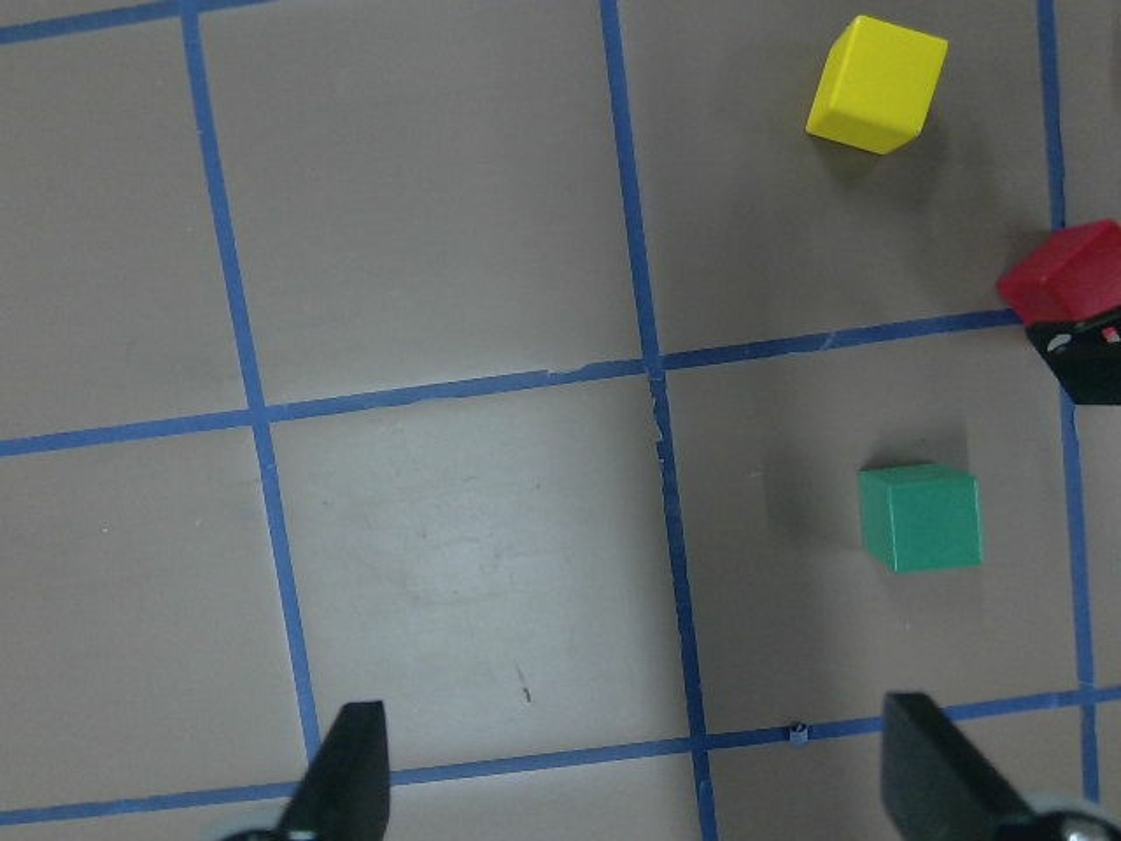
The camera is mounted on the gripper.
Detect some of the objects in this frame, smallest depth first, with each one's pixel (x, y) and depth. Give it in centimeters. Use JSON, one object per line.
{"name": "yellow cube", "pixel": [878, 83], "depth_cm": 41.4}
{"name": "green cube", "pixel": [918, 517], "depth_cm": 44.0}

